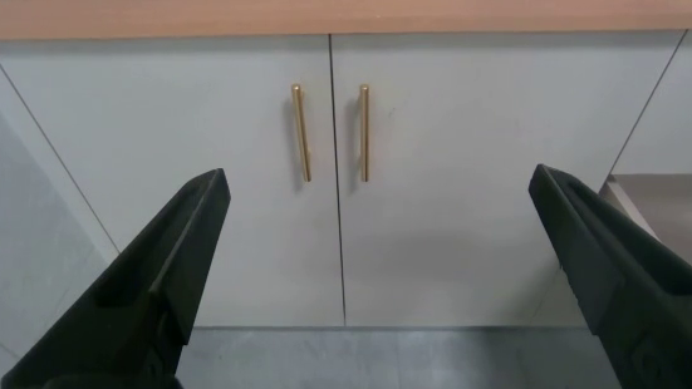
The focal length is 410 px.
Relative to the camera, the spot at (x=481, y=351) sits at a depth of 100.7 centimetres.
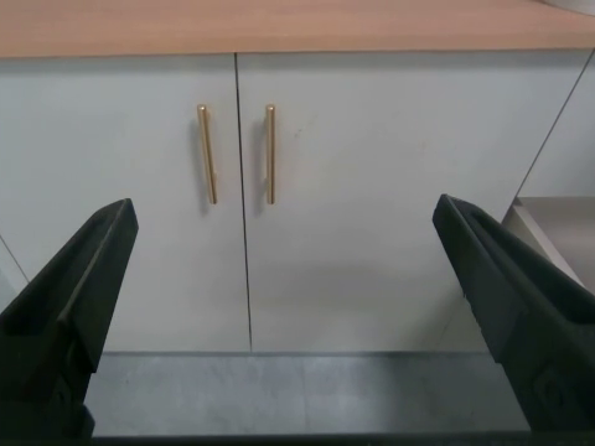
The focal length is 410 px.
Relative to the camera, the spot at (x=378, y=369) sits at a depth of 104.0 centimetres.
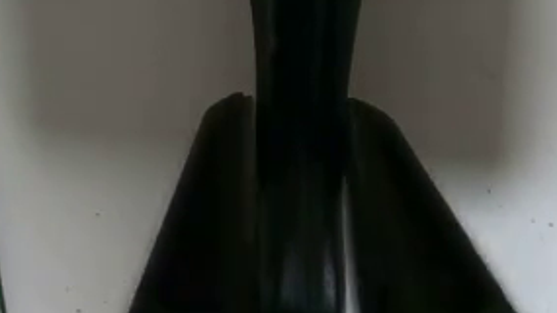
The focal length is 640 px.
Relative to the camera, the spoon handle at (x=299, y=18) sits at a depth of 10.6 centimetres.
